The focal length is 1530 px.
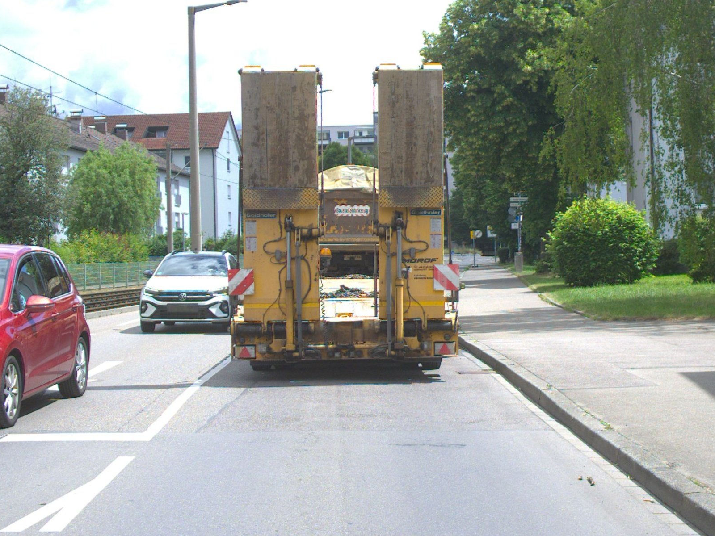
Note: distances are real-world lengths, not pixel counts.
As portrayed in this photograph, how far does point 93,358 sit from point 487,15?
52101 mm

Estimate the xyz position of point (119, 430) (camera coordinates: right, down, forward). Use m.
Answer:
(-2.08, 1.41, 13.36)

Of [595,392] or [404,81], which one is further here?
[404,81]

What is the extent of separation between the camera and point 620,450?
11.3m

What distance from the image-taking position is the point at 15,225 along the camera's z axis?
62750mm

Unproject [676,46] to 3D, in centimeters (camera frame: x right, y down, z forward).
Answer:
(589, -408, 2828)

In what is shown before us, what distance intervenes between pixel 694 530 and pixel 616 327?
61.2 feet

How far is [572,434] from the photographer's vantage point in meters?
13.1

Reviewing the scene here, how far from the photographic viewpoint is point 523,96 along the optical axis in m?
62.6

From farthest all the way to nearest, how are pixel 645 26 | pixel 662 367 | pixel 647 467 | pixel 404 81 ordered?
pixel 645 26, pixel 662 367, pixel 404 81, pixel 647 467

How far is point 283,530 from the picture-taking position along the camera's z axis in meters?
8.59

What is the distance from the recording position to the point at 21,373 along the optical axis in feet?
43.1

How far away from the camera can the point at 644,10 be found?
91.4 ft

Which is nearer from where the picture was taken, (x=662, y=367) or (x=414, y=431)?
(x=414, y=431)

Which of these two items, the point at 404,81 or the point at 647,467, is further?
the point at 404,81

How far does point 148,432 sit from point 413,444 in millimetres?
2469

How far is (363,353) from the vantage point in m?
16.6

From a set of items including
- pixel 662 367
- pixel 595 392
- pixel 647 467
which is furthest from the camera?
pixel 662 367

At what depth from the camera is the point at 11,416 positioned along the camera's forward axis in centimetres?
1319

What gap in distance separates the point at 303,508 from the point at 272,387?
7.98 m

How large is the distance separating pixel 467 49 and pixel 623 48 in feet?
113

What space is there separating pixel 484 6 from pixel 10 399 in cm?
5212

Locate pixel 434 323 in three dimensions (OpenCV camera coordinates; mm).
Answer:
(823, 590, 16471)
